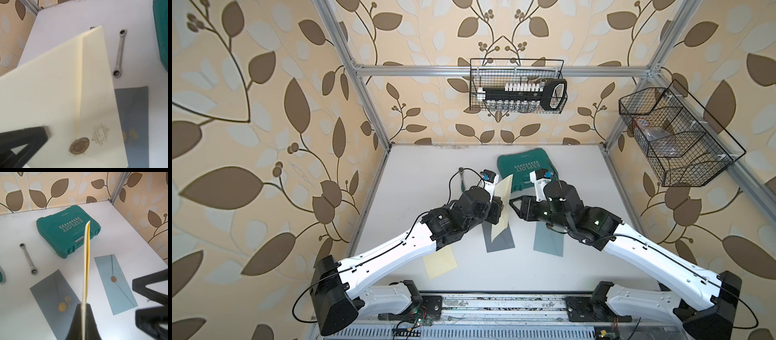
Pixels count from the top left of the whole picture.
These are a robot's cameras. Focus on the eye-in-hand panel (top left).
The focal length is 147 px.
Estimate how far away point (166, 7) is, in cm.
31.2
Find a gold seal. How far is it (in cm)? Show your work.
Pixel: (78, 146)
Edge pixels: (72, 153), (87, 138)
Apparent size = √((87 - 72)² + (153 - 138)²) = 21 px
Physical size ≈ 2.6 cm
Distance = focal length · physical size / apparent size = 147 · 2.6 / 21 = 18.2 cm
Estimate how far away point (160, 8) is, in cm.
31.9
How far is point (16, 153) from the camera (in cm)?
13.9
